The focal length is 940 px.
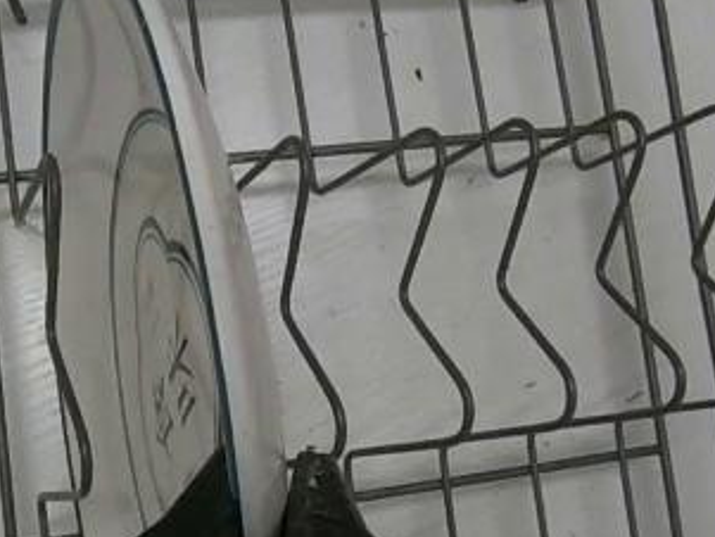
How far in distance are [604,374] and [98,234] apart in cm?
19.6

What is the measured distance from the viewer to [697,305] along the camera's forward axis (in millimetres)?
344

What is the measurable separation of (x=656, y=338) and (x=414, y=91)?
0.402 feet

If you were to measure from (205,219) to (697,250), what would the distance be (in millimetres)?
269

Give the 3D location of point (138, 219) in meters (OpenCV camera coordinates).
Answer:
(-0.042, -0.009, 0.180)

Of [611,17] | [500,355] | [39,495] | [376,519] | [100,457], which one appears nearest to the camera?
[100,457]

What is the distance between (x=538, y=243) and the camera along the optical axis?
335 mm

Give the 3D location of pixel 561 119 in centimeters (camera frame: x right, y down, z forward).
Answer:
(7.3, -5.3, 34.6)

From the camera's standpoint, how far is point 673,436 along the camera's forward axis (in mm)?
332

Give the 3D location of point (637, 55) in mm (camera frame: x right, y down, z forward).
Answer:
(103, -78, 359)

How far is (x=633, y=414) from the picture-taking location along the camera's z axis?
32.5cm

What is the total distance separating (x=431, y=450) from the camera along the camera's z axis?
1.021 feet

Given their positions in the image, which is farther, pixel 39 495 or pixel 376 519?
pixel 376 519

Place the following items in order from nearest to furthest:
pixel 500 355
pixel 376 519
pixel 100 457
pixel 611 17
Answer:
pixel 100 457, pixel 376 519, pixel 500 355, pixel 611 17

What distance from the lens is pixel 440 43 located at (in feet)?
1.121

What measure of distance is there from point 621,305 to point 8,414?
21.2 centimetres

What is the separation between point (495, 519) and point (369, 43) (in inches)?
6.68

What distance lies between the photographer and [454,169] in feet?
1.094

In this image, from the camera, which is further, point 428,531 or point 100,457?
point 428,531

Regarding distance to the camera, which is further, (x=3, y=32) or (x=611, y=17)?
(x=611, y=17)

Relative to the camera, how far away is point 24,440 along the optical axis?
284 millimetres

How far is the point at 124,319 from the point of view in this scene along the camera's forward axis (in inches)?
7.85

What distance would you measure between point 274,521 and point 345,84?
0.238 meters
